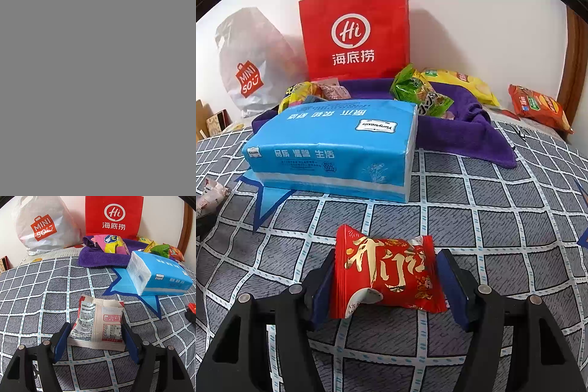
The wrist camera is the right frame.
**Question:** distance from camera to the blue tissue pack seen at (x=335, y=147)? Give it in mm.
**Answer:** about 116mm

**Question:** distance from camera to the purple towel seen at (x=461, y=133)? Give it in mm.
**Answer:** about 180mm

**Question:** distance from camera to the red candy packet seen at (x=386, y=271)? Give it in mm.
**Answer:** about 85mm

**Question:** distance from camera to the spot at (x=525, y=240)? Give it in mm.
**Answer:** about 122mm

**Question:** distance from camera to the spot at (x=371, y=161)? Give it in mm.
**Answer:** about 119mm

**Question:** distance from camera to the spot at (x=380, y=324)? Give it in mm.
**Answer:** about 85mm

